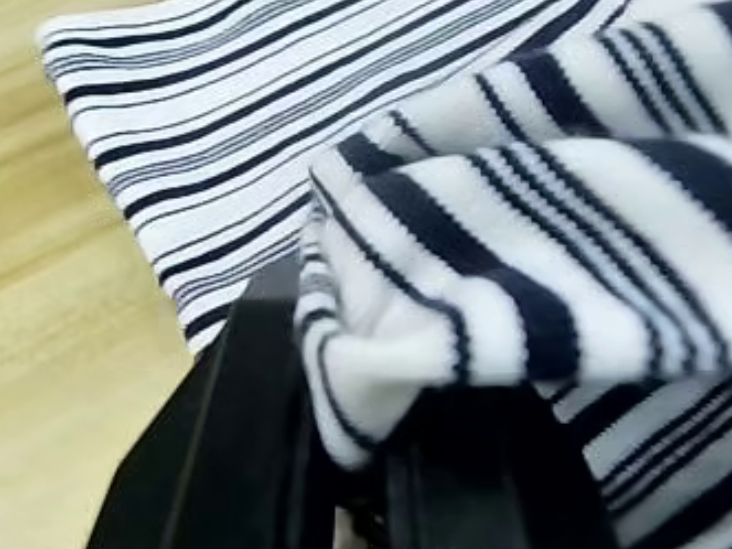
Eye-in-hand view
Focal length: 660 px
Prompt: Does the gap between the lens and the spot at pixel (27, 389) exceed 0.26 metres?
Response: no

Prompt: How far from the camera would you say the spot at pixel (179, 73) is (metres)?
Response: around 0.166 metres

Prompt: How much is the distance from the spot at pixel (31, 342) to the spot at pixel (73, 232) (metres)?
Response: around 0.026 metres

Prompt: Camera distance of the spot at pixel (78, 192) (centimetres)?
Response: around 15.0 centimetres

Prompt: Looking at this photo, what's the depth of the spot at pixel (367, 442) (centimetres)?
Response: around 6.1 centimetres

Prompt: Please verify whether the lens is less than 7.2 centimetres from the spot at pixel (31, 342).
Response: no

